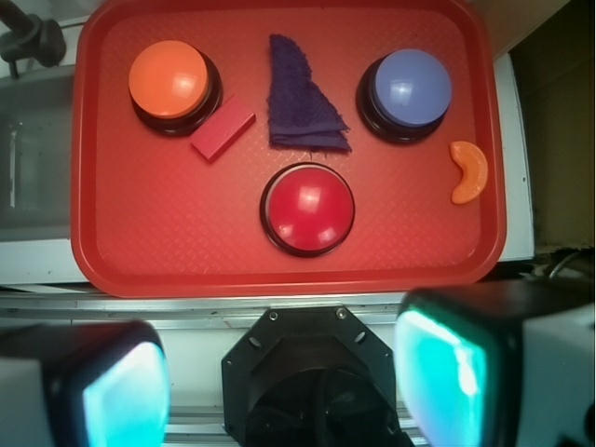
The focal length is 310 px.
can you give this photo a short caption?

a robot's view of a red tray holding three push buttons, a dark folded cloth and a couple of small objects.

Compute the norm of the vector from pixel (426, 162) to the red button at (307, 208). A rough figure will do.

approx. 13 cm

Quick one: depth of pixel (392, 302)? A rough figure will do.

approx. 27 cm

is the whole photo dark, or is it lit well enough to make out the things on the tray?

it's lit well enough to make out the things on the tray.

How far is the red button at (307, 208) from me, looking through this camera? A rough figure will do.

approx. 25 cm

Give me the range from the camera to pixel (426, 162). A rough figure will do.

approx. 29 cm

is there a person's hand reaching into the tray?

no, there's no hand in the tray.

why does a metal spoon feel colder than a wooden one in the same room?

metal conducts heat away from your hand faster than wood does.

